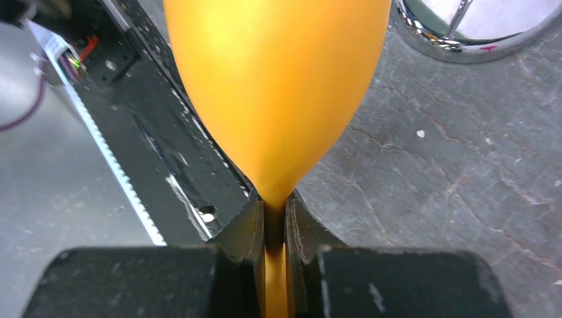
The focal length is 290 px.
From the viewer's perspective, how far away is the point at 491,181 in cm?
24.6

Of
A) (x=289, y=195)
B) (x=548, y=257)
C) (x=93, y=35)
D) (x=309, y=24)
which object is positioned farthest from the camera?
(x=93, y=35)

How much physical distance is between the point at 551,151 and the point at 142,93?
425 mm

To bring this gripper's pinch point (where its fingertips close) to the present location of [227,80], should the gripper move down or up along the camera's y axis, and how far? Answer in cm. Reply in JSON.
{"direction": "up", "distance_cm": 4.1}

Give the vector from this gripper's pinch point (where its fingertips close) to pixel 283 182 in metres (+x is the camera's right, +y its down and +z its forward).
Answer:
(0.003, -0.008, -0.038)

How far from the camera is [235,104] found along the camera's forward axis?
0.292 ft

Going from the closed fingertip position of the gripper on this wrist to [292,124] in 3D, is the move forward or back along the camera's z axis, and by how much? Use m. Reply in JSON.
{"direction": "back", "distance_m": 0.060}

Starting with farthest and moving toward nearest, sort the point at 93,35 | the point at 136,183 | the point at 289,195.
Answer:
the point at 93,35 → the point at 136,183 → the point at 289,195

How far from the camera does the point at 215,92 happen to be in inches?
3.56

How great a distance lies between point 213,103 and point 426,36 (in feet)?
0.814

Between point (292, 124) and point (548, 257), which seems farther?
point (548, 257)

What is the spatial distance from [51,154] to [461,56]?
0.507 metres

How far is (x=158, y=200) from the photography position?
33.5 centimetres

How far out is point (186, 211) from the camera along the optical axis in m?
0.323

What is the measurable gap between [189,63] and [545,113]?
29.4 centimetres

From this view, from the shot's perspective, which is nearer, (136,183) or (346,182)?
(346,182)

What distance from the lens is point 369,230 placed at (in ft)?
0.887

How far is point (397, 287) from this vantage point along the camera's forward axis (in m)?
0.031

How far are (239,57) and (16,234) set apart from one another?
1.615ft

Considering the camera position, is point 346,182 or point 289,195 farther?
point 346,182

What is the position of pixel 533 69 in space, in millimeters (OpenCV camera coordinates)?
(220, -79, 246)

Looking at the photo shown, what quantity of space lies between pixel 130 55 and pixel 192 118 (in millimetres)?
126

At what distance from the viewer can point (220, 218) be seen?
1.026 feet

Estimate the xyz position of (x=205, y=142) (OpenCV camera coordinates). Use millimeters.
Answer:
(-86, -21, 329)

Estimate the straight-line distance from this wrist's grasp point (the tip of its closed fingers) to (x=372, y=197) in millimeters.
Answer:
154

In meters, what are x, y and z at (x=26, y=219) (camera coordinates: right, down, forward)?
(-0.351, 0.082, 0.393)

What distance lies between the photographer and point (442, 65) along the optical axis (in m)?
0.266
